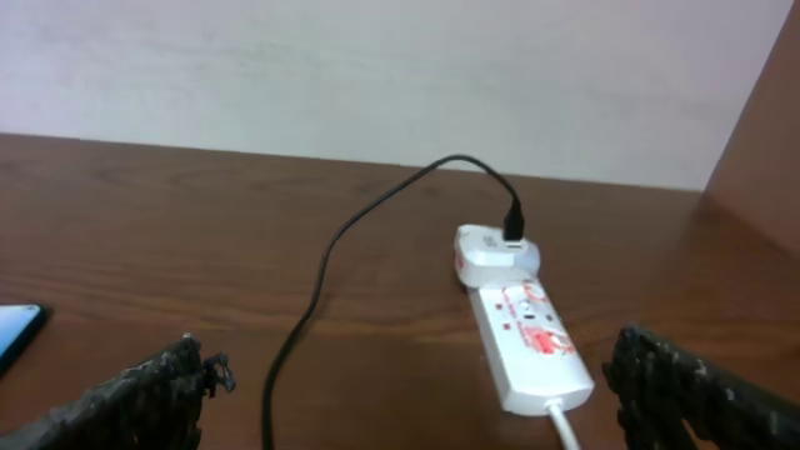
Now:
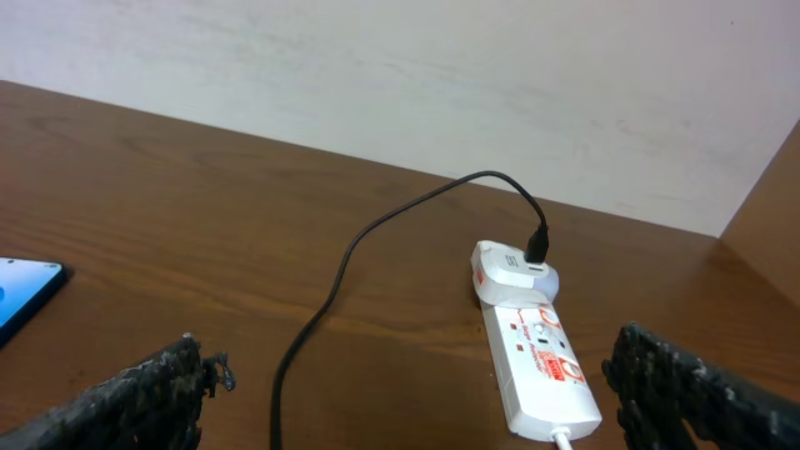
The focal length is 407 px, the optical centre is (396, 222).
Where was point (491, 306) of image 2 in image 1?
[476, 289]
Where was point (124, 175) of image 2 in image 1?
[99, 208]
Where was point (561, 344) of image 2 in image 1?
[549, 317]
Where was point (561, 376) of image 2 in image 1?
[550, 349]
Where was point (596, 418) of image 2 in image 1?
[589, 385]
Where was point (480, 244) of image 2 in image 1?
[460, 228]
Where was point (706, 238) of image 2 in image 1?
[690, 193]
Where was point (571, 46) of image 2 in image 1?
[529, 20]
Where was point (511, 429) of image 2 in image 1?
[504, 408]
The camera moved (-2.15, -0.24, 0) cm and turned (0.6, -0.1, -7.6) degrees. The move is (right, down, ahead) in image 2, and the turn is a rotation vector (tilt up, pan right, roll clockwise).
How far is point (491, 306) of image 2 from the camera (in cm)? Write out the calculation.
In image 1: (476, 289)
Lens distortion: small
Without the rotation = (476, 289) rotated by (-0.6, 0.1, 7.6) degrees = (467, 303)
Disparity in x = 467 - 491 = -24 px
Pixels from centre = 467 - 396 = 71 px
Depth = (focal length × move right - pixels from centre × move ahead) / disparity = (407 × (-2.15) - 71 × 0) / (-24) = (-875.05 - 0) / (-24) = -875.05 / (-24) = 36.5 cm
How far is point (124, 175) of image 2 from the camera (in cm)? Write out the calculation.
In image 1: (99, 208)
Lens distortion: small
Without the rotation = (99, 208) rotated by (-0.6, 0.1, 7.6) degrees = (104, 173)
Disparity in x = 104 - 124 = -20 px
Pixels from centre = 104 - 396 = -292 px
Depth = (focal length × move right - pixels from centre × move ahead) / disparity = (407 × (-2.15) - (-292) × 0) / (-20) = (-875.05 - 0) / (-20) = -875.05 / (-20) = 43.8 cm
